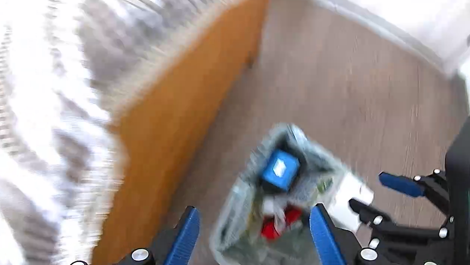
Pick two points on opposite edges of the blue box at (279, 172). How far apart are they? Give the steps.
Real size ≈ 6.9 cm
Endpoints: (273, 185), (289, 154)
Apparent size = √((289 − 273)² + (185 − 154)²) = 35 px
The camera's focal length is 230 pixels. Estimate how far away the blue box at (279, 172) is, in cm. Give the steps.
Depth = focal length × real size ÷ apparent size = 230 × 6.9 ÷ 35 = 45.3 cm
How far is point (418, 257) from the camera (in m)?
0.120
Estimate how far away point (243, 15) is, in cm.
39.4
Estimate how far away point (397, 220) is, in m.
0.587
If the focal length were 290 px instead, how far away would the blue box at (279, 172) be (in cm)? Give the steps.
Depth = focal length × real size ÷ apparent size = 290 × 6.9 ÷ 35 = 57.2 cm
